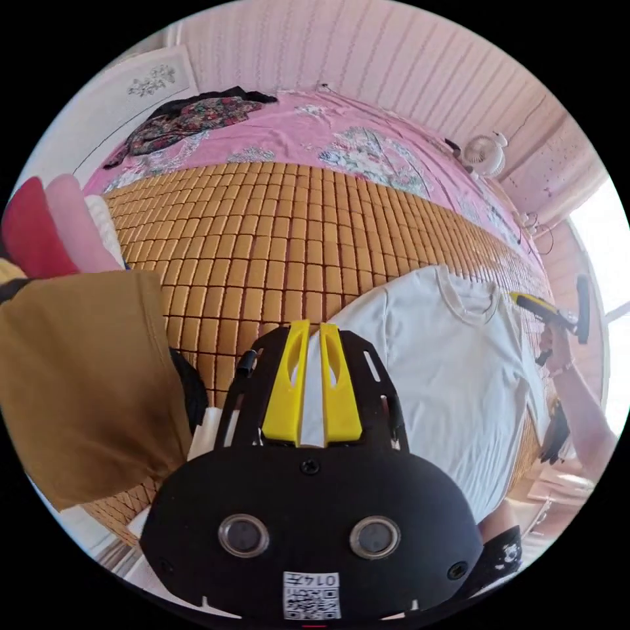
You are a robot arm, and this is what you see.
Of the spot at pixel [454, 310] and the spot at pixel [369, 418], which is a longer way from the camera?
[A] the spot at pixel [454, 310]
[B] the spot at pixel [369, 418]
[A] the spot at pixel [454, 310]
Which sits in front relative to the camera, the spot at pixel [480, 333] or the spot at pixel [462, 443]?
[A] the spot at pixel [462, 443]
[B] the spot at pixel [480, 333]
[A] the spot at pixel [462, 443]
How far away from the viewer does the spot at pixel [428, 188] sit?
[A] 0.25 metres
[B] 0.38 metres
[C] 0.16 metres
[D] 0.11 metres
[B] 0.38 metres
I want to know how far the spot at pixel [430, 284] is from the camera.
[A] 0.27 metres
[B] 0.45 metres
[A] 0.27 metres
